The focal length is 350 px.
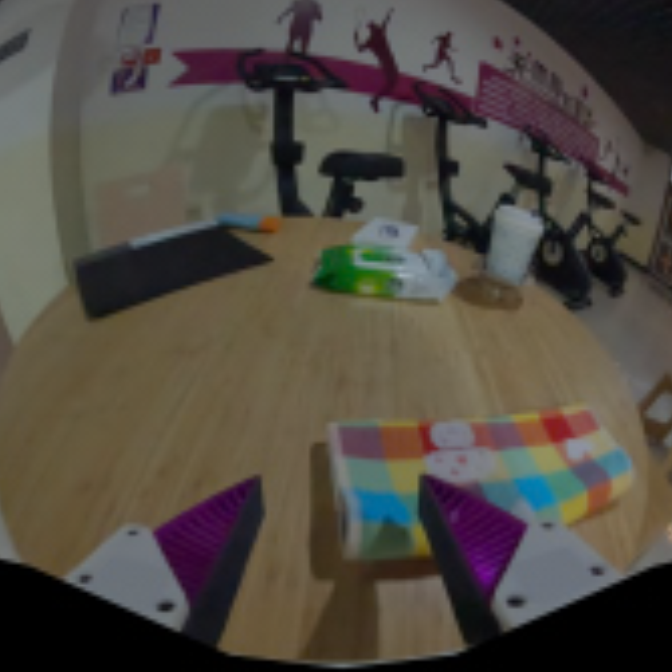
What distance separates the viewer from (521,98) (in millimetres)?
2328

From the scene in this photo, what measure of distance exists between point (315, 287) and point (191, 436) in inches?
12.25

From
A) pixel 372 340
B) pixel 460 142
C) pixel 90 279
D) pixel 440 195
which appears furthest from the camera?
pixel 460 142

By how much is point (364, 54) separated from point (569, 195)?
10.059ft

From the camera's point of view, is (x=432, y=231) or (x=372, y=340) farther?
(x=432, y=231)

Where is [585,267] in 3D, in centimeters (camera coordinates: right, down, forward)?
(221.1, -63.4, 251.1)

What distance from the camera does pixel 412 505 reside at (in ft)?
0.69

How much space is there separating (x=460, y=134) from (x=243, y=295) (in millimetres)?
2623

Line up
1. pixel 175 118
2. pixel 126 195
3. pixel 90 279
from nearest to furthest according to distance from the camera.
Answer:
1. pixel 90 279
2. pixel 126 195
3. pixel 175 118

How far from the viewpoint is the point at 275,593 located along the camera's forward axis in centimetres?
17.2

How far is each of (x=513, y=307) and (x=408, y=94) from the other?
218.7cm

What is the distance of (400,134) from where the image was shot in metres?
2.14

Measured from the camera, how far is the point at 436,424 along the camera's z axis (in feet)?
0.94

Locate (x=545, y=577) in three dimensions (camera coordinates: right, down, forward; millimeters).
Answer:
(57, 66, 66)

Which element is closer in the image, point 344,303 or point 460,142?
point 344,303

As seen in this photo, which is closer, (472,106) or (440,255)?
(440,255)

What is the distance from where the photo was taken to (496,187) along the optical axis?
2.71 metres

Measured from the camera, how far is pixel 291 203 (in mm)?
1571

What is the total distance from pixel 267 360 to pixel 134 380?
144mm

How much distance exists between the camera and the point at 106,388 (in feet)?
0.98

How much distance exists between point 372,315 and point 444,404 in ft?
0.57

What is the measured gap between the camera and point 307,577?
0.607 feet

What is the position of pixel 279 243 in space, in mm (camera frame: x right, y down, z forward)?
(-111, -183, 674)
